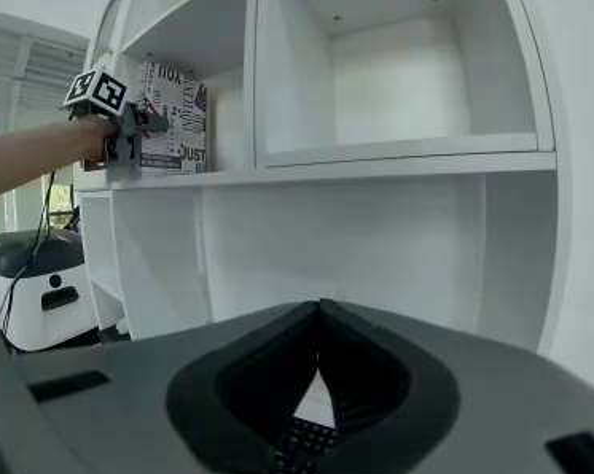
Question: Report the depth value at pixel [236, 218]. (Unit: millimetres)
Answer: It's 608 millimetres away.

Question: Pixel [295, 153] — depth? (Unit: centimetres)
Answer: Looks like 22.9 centimetres.

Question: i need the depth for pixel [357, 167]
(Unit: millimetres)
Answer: Its depth is about 201 millimetres.

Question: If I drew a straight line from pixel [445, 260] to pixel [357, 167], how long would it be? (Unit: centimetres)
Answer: Somewhere around 30.8 centimetres.

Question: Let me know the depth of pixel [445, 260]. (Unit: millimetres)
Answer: That's 395 millimetres.

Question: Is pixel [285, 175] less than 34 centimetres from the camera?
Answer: yes

